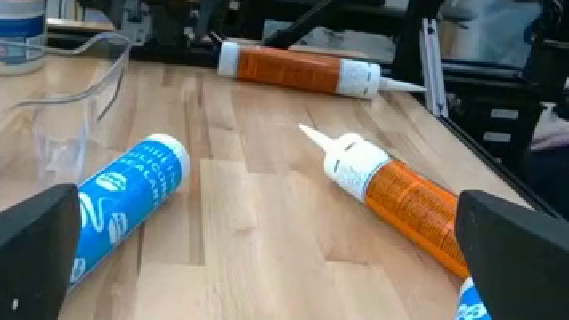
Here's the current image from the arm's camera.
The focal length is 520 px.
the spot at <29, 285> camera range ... 8.2 cm
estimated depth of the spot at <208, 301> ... 32.3 cm
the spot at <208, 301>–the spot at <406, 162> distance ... 30.5 cm
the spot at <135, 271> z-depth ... 33.0 cm
